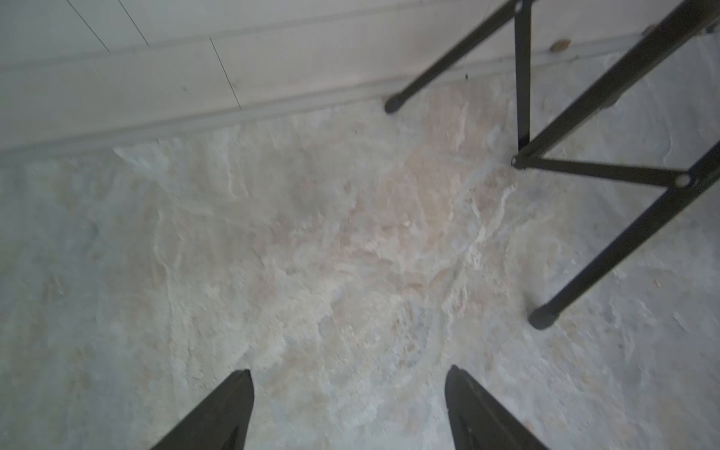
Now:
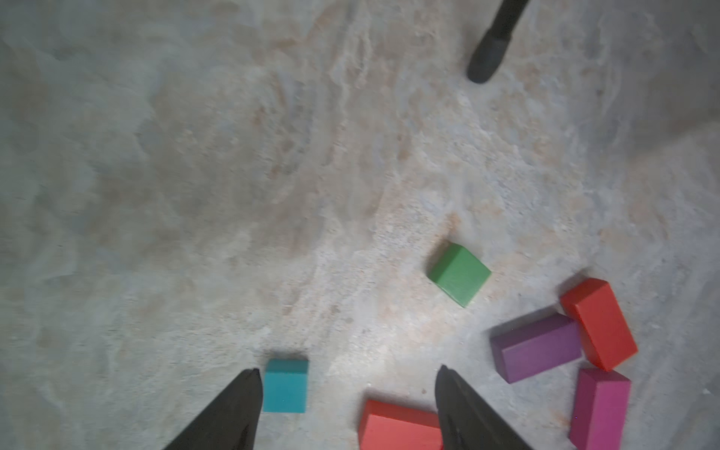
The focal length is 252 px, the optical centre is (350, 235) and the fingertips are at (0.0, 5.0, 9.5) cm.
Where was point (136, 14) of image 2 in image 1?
[336, 258]
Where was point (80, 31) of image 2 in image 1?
[304, 261]
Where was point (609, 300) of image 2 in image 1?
out of view
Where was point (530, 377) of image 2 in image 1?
out of view
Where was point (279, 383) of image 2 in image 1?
out of view
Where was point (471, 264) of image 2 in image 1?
out of view
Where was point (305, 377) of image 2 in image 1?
out of view
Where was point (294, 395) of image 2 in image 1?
out of view
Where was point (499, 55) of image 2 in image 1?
[555, 316]
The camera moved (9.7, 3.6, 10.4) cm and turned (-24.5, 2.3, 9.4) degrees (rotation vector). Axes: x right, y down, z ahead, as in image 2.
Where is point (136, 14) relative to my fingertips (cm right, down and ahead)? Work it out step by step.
In image 1: (336, 258)
Lens distortion: small
Without the rotation = (336, 258) rotated by (24.5, -2.3, -9.4) degrees = (320, 150)
Disparity in x = 320 − 136 = 184 px
Pixels from centre = 320 − 350 = -30 px
Depth = (focal length × move right − pixels from centre × move ahead) / disparity = (252 × 9.7 − (-30) × 10.4) / 184 = (2444.4 − (-312)) / 184 = 2756.4 / 184 = 15.0 cm
Right of the camera ≈ -12.7 cm
Down from the camera ≈ -12.4 cm
From the fingertips = (right, down, depth) − fingertips = (-12.7, -12.4, 15.0) − (0.0, 5.0, 9.5) = (-12.7, -17.4, 5.5) cm
Is that point where the fingertips would close? no
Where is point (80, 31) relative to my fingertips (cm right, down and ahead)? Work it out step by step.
In image 1: (304, 261)
Lens distortion: small
Without the rotation = (304, 261) rotated by (24.5, -2.3, -9.4) degrees = (287, 159)
Disparity in x = 287 − 80 = 207 px
Pixels from centre = 287 − 350 = -63 px
Depth = (focal length × move right − pixels from centre × move ahead) / disparity = (252 × 9.7 − (-63) × 10.4) / 207 = (2444.4 − (-655.2)) / 207 = 3099.6 / 207 = 15.0 cm
Right of the camera ≈ -16.1 cm
Down from the camera ≈ -11.5 cm
From the fingertips = (right, down, depth) − fingertips = (-16.1, -11.5, 15.0) − (0.0, 5.0, 9.5) = (-16.1, -16.5, 5.5) cm
Is that point where the fingertips would close? no
